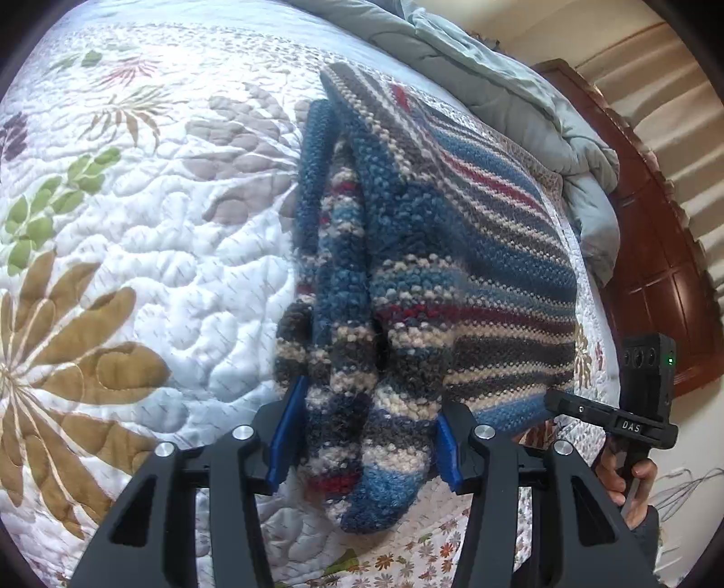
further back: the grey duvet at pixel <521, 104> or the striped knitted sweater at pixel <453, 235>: the grey duvet
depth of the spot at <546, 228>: 183 millimeters
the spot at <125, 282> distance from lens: 94 millimeters
